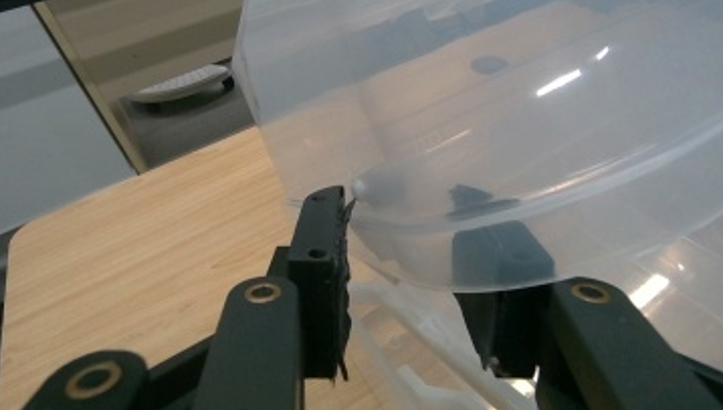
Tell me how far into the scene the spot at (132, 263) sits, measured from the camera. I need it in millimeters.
About 370 millimeters
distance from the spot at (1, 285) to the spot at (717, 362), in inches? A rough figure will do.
About 62 inches
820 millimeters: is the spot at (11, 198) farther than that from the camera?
Yep
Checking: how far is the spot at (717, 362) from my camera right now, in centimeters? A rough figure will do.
About 25 centimeters
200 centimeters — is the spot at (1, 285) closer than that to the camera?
Yep
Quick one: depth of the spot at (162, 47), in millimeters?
About 1275 millimeters
